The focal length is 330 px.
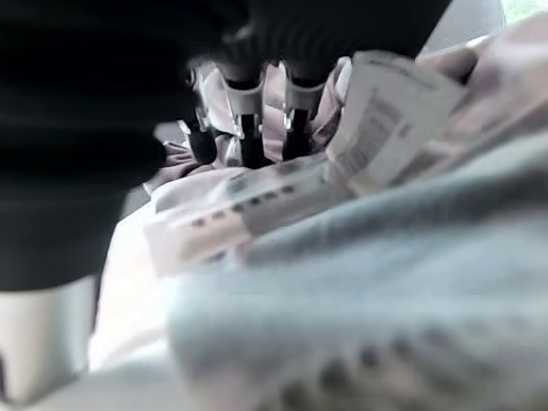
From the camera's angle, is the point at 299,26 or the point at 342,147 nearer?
the point at 299,26

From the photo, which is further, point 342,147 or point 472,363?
point 342,147

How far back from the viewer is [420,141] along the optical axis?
0.12 metres

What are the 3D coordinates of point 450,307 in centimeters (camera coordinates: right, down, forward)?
(4.2, 2.4, 8.2)

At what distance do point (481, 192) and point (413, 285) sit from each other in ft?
0.12

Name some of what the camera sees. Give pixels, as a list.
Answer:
- white label [364,138]

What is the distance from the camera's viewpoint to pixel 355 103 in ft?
0.43

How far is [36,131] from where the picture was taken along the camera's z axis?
52 millimetres

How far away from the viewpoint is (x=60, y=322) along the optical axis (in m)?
0.08

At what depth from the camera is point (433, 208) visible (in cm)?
10.4

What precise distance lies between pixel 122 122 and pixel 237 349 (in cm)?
6.1

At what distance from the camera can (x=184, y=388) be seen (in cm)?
8.0

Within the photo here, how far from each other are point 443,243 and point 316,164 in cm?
7.8

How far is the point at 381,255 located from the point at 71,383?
8.8cm

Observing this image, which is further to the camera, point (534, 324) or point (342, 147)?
point (342, 147)

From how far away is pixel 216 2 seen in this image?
6.7 centimetres

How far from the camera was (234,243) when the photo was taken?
13.7 centimetres

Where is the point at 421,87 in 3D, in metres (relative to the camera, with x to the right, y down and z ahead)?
(0.047, -0.037, 0.109)
